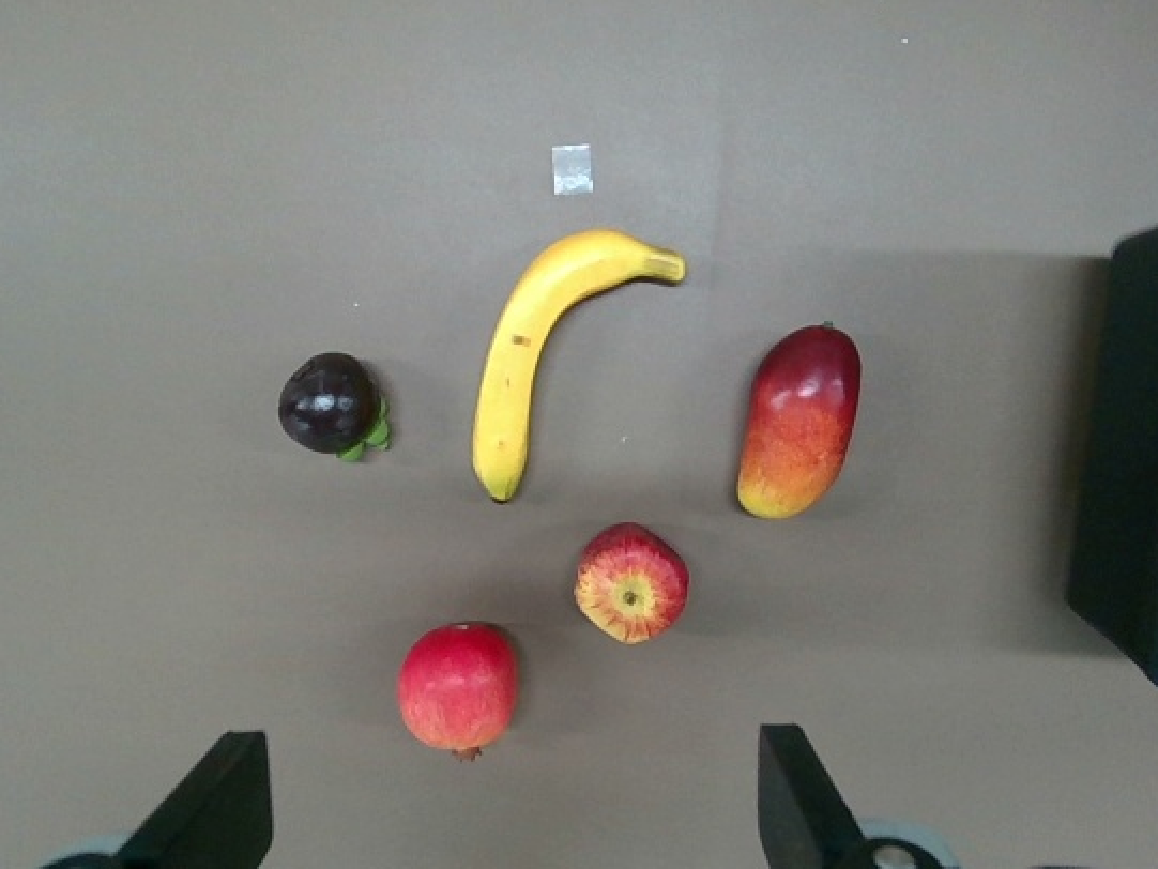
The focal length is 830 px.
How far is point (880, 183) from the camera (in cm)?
51.1
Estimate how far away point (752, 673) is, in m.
0.567
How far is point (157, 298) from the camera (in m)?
0.543
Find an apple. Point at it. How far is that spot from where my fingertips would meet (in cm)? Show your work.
Where the fingertips would meet: pixel (519, 746), depth: about 16.4 cm
Apple: pixel (634, 578), depth: about 49.6 cm
Forward = object depth - fingertip depth = 49.6 - 16.4 = 33.2 cm
Right of the fingertips: about 4.8 cm
Down from the fingertips: about 2.5 cm
Distance = sqrt(forward^2 + right^2 + down^2) = sqrt(33.2^2 + 4.8^2 + 2.5^2) = 33.6 cm
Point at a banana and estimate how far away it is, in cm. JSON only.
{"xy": [596, 262], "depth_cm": 49.4}
